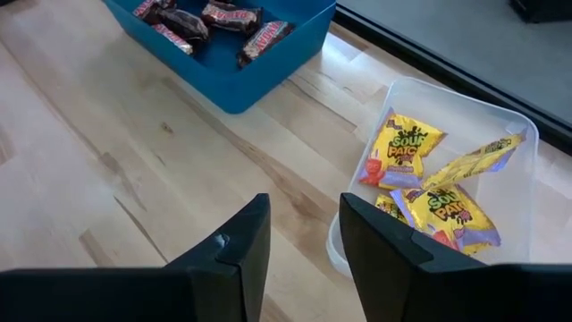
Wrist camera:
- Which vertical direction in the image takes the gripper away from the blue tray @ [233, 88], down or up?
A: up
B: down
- B
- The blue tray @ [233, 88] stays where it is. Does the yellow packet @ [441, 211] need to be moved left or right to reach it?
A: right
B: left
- B
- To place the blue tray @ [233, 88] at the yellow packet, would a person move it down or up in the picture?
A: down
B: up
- A
